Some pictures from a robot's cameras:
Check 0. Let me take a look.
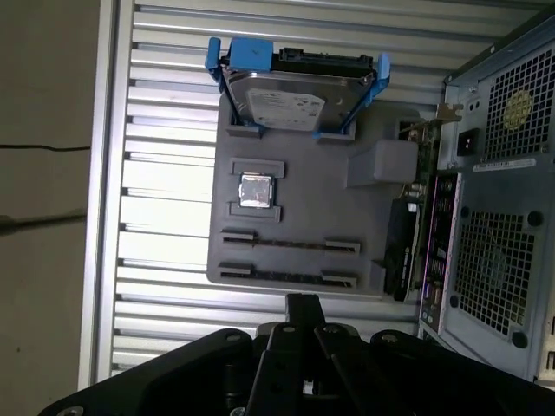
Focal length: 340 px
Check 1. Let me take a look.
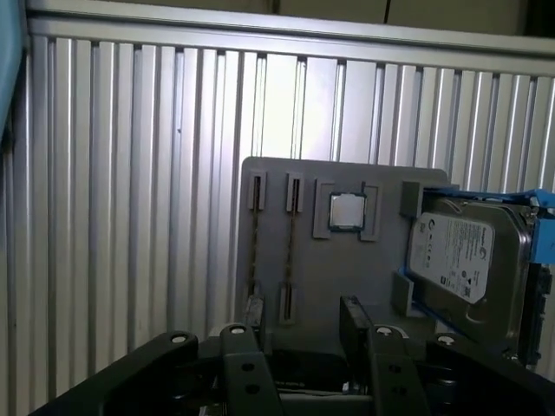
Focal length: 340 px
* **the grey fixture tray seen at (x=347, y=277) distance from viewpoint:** 34.6 centimeters.
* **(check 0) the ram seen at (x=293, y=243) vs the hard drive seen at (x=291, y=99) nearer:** The hard drive.
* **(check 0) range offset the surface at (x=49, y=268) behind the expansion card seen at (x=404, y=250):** 88.9 centimeters.
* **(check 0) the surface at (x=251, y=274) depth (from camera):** 35.8 centimeters.
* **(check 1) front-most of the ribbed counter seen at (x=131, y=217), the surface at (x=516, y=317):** The surface at (x=516, y=317).
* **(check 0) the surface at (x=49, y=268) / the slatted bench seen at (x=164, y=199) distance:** 108.0 centimeters.
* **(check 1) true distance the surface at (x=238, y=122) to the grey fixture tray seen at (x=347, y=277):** 18.9 centimeters.
